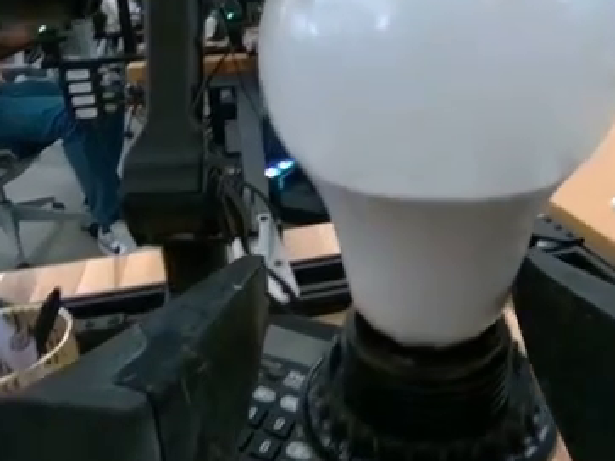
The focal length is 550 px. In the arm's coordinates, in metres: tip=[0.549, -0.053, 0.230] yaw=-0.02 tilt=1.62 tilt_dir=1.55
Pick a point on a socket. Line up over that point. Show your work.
Socket: at (427, 397)
Where the gripper would land: below the image
Offset right in the image ~ 0.004 m
Offset up in the image ~ -0.016 m (measured in the arm's xy plane; from this camera angle, the point appears above the landing spot)
Image right, in the arm's axes = (cos(yaw), sin(yaw)) = (cos(-0.02), sin(-0.02)) = (1.000, -0.020)
Image up, in the arm's axes = (-sin(yaw), cos(yaw)) = (0.020, 1.000)
Move = offset right * image right + offset up * image up = 0.004 * (1.000, -0.020) + (-0.016) * (0.020, 1.000) = (0.004, -0.016) m
Goal = tip + move = (0.549, -0.053) + (0.004, -0.016) = (0.553, -0.069) m
Length of the move = sqrt(0.004**2 + (-0.016)**2) = 0.016 m
Already lined up (within 0.02 m)? 0.016 < 0.02, so yes
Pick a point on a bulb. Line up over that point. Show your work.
Bulb: at (444, 111)
Where the gripper would land: below the image
Offset right in the image ~ 0.006 m
Offset up in the image ~ -0.027 m (measured in the arm's xy plane; from this camera angle, the point appears above the landing spot)
Image right, in the arm's axes = (cos(yaw), sin(yaw)) = (cos(-0.02), sin(-0.02)) = (1.000, -0.020)
Image up, in the arm's axes = (-sin(yaw), cos(yaw)) = (0.020, 1.000)
Move = offset right * image right + offset up * image up = 0.006 * (1.000, -0.020) + (-0.027) * (0.020, 1.000) = (0.005, -0.027) m
Goal = tip + move = (0.549, -0.053) + (0.005, -0.027) = (0.554, -0.080) m
Length of the move = sqrt(0.005**2 + (-0.027)**2) = 0.027 m
Already lined up (within 0.02 m)? 0.027 >= 0.02, so no
